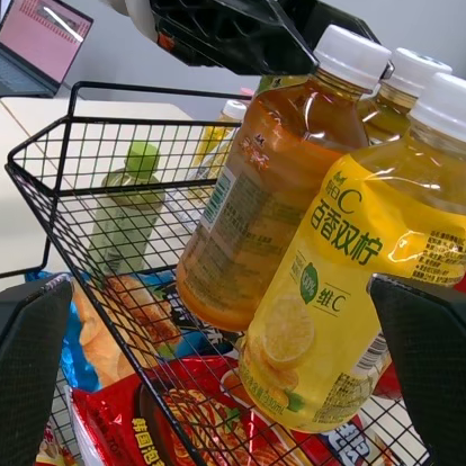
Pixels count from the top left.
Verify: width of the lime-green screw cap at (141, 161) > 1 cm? yes
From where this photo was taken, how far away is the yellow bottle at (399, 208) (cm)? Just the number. 14.7
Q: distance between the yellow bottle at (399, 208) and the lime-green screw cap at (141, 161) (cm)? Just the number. 28.7
